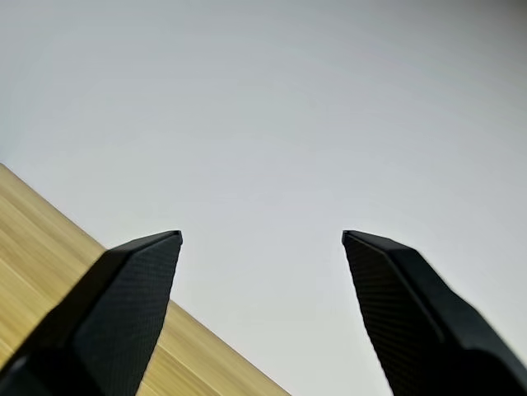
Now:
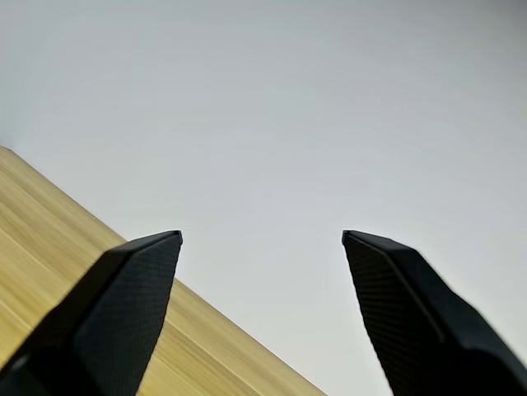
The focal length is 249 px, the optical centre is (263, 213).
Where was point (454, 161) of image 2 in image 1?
[442, 180]
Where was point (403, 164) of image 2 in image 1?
[394, 182]
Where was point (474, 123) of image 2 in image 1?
[461, 143]
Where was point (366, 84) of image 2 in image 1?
[356, 105]
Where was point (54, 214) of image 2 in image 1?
[42, 230]
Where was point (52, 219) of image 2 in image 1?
[39, 235]
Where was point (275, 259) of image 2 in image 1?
[268, 276]
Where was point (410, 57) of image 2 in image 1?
[398, 80]
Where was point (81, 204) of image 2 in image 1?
[70, 218]
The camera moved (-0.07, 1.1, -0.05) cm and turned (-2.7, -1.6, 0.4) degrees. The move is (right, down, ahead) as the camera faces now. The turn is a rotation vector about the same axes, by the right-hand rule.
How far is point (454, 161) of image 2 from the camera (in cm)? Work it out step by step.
Match in image 1: (442, 180)
Lens distortion: small
Without the rotation = (442, 180) rotated by (2.7, 1.6, -0.4) degrees = (454, 166)
Disparity in y = 166 - 161 = 5 px, too small to triangulate
Estimated depth ≈ 61.3 cm
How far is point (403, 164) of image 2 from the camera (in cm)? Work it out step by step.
Match in image 1: (394, 182)
Lens distortion: small
Without the rotation = (394, 182) rotated by (2.7, 1.6, -0.4) degrees = (404, 168)
Disparity in y = 168 - 164 = 4 px, too small to triangulate
Estimated depth ≈ 63.0 cm
